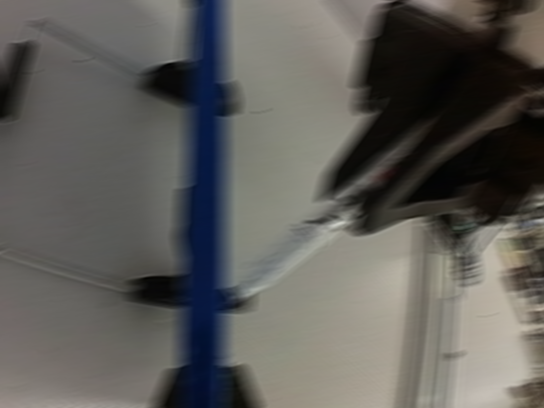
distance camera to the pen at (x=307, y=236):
128 millimeters
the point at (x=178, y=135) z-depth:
326 millimeters
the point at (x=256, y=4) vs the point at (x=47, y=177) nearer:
the point at (x=47, y=177)
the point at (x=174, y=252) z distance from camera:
287 millimeters
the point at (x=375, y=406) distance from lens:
390 millimeters
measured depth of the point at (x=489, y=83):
153 millimeters
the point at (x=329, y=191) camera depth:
148 millimeters
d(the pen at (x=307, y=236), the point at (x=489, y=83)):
93 millimeters
